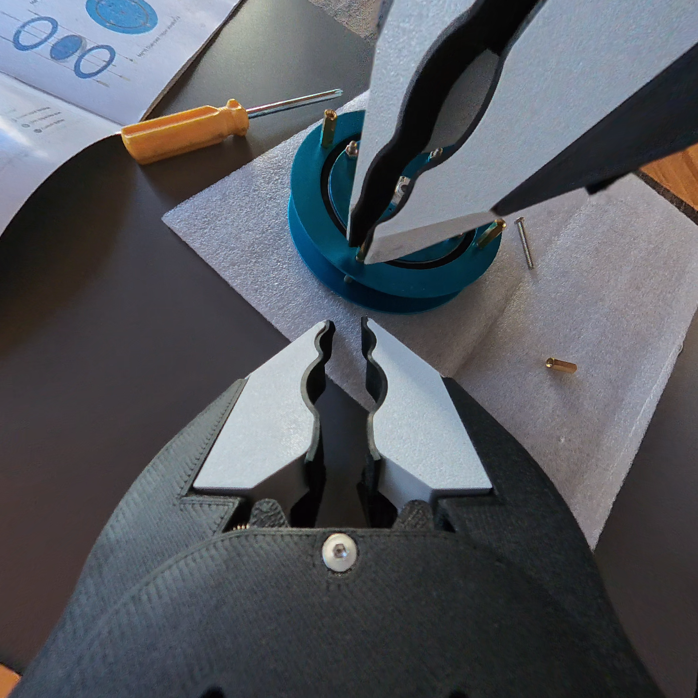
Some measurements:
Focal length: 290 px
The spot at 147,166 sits 16.6 cm from the camera.
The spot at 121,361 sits 13.6 cm from the camera.
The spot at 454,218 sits 8.6 cm from the camera.
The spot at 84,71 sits 17.3 cm from the camera.
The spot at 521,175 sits 6.9 cm from the camera.
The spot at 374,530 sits 5.3 cm from the camera.
